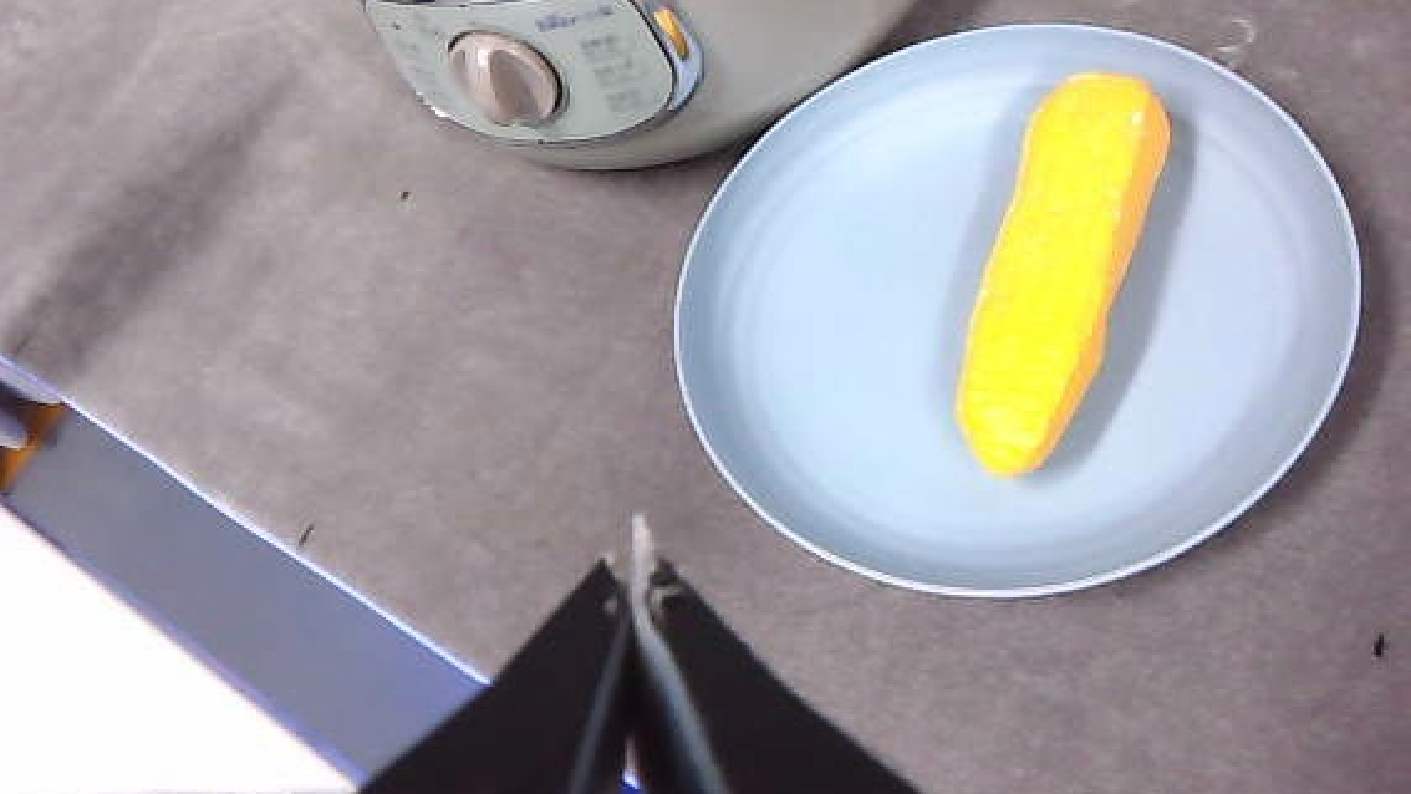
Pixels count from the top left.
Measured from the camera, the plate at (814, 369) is 37 cm away.
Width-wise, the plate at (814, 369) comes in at 20 cm.
